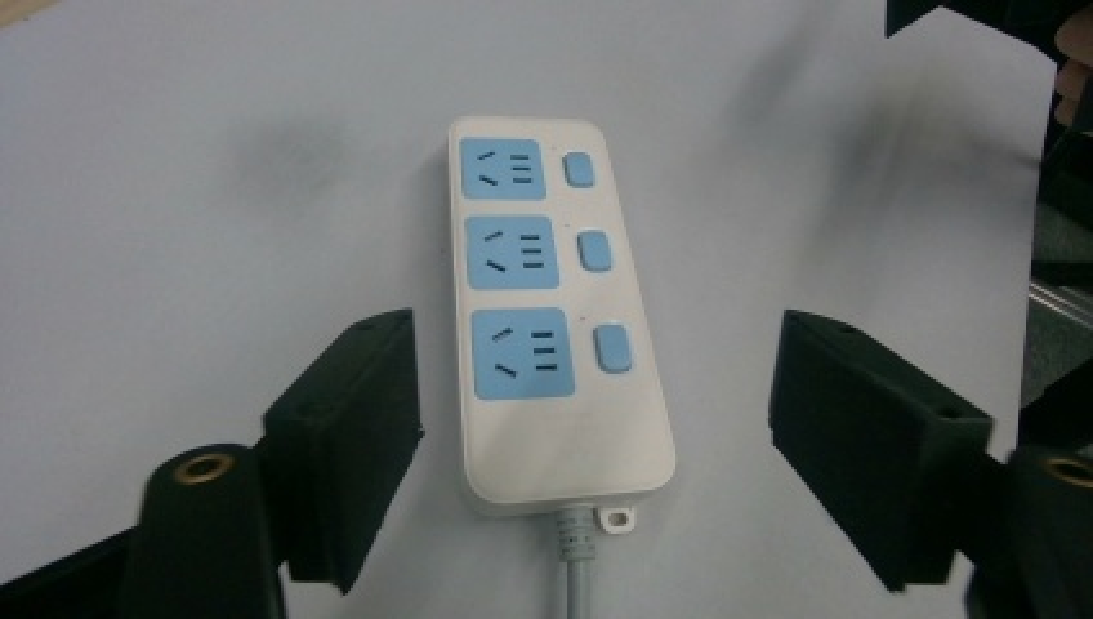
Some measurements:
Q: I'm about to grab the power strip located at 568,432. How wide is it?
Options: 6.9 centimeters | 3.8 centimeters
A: 6.9 centimeters
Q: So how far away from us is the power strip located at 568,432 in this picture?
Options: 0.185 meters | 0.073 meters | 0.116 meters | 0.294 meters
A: 0.185 meters
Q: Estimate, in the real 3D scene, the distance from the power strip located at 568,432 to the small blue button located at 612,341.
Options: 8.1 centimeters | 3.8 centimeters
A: 3.8 centimeters
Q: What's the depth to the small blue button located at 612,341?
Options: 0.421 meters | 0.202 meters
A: 0.202 meters
